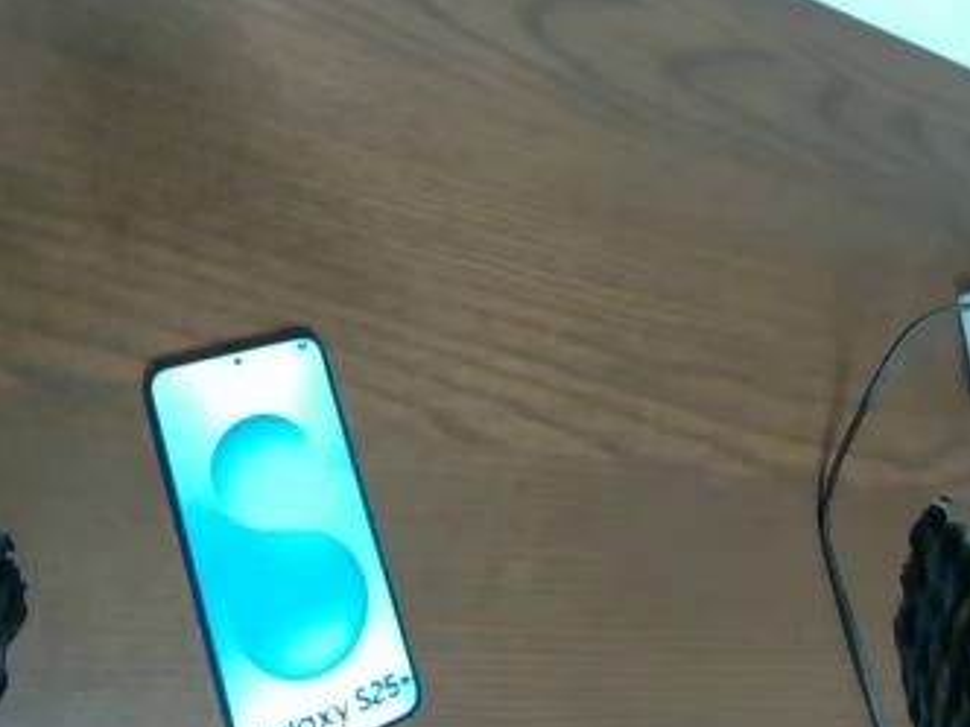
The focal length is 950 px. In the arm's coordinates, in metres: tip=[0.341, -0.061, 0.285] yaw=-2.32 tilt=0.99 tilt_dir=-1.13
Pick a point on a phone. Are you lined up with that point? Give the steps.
Phone: at (290, 576)
Going straight down, the gripper lands at: (47, 641)
Gap right in the picture ≈ 0.083 m
Gap up in the picture ≈ 0.025 m
Picture right, in the arm's axes = (cos(yaw), sin(yaw)) = (cos(-2.32), sin(-2.32)) = (-0.681, -0.732)
Picture up, in the arm's axes = (-sin(yaw), cos(yaw)) = (0.732, -0.681)
Move = gap right × picture right + gap up × picture up = 0.083 × (-0.681, -0.732) + 0.025 × (0.732, -0.681) = (-0.038, -0.078) m
Target = tip + move = (0.341, -0.061) + (-0.038, -0.078) = (0.303, -0.139) m
Length of the move = √((-0.038)² + (-0.078)²) = 0.087 m
Lined up (within 0.02 m)? 0.087 ≥ 0.02, so no
